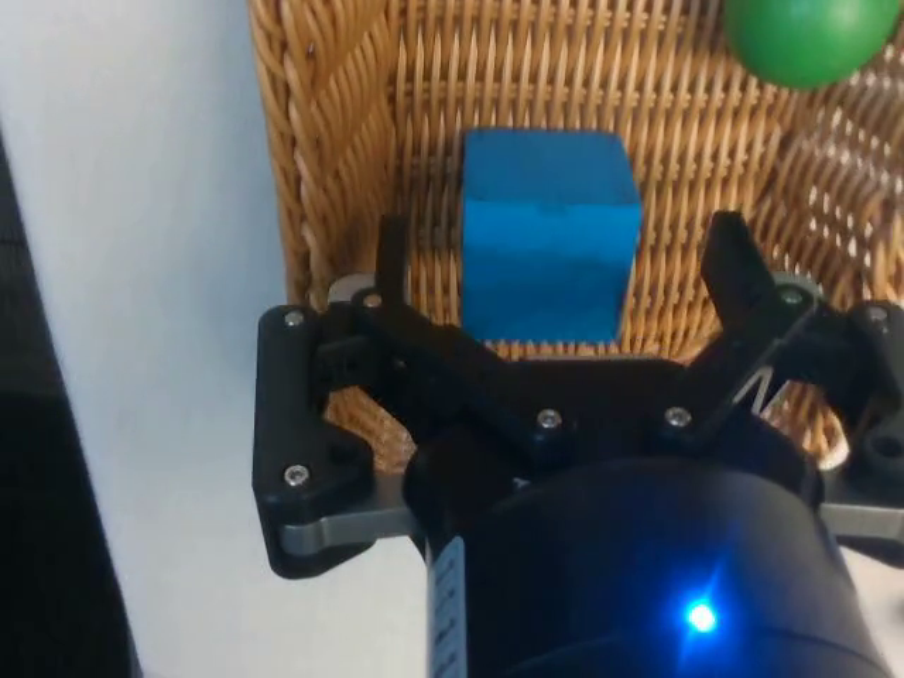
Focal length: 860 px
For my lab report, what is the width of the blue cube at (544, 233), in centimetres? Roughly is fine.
Roughly 5 centimetres.
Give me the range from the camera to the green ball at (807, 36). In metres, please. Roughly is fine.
Roughly 0.22 metres.
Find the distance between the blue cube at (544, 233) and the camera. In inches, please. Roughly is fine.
Roughly 9 inches.
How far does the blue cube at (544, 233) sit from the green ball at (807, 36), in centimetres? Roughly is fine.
Roughly 8 centimetres.
